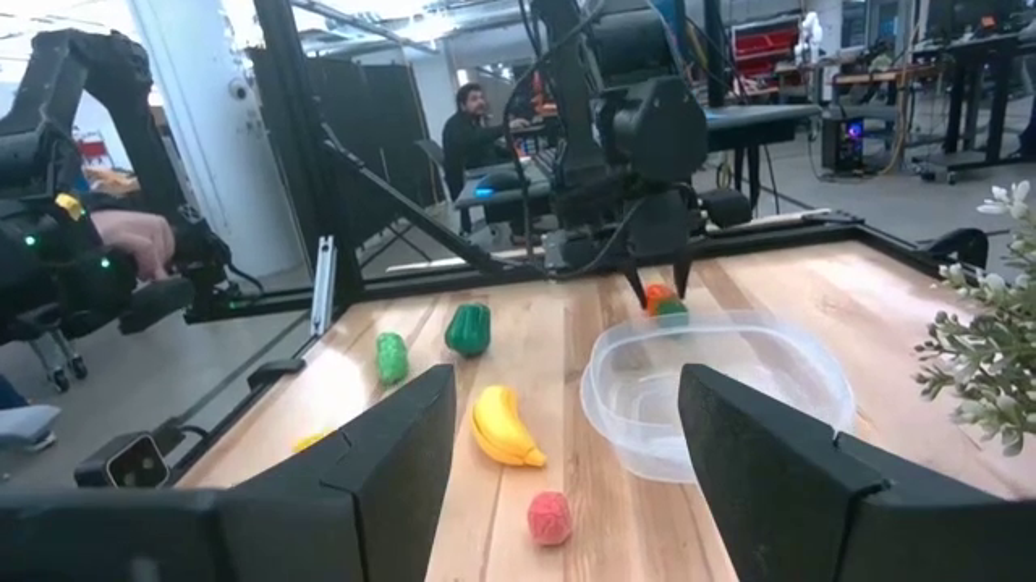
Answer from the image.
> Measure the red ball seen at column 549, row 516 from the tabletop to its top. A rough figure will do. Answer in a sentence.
In this pose, the height of the red ball seen at column 549, row 516 is 3 cm.
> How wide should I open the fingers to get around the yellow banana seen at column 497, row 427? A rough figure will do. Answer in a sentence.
Side to side, the width of the yellow banana seen at column 497, row 427 is about 4 cm.
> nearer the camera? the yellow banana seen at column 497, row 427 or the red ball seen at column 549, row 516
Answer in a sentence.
The nearer to the camera, of the yellow banana seen at column 497, row 427 and the red ball seen at column 549, row 516, is the red ball.
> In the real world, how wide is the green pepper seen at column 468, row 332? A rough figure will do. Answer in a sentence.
The real-world width of the green pepper seen at column 468, row 332 is close to 4 cm.
